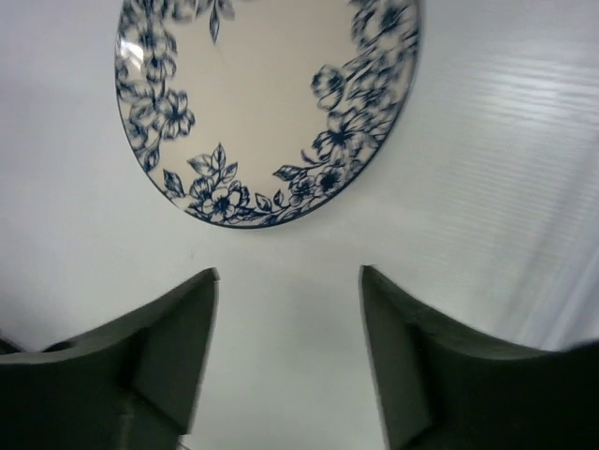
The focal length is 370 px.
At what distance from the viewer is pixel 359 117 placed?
0.650ft

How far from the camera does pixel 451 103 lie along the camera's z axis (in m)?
0.213

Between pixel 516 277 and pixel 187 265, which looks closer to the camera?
pixel 516 277

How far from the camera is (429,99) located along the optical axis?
218 mm

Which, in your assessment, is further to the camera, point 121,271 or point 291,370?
point 121,271

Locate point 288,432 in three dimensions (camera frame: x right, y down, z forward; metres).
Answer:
(-0.010, 0.161, 0.289)

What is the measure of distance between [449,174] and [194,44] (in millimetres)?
188

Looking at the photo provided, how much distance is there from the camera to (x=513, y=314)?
215 mm

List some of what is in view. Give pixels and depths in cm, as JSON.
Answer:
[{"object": "floral plate", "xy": [267, 103], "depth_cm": 23.2}]

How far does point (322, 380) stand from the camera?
0.271 m

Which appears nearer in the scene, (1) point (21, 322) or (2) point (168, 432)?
(2) point (168, 432)

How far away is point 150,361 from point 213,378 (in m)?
0.250

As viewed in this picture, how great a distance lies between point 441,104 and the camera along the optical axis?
0.708ft

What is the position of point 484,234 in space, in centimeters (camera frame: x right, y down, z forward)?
(10.7, 0.4, 21.6)

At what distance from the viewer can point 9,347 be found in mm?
434

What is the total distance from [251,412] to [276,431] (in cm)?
2.6

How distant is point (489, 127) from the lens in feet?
0.680

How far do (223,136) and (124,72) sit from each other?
3.59 inches
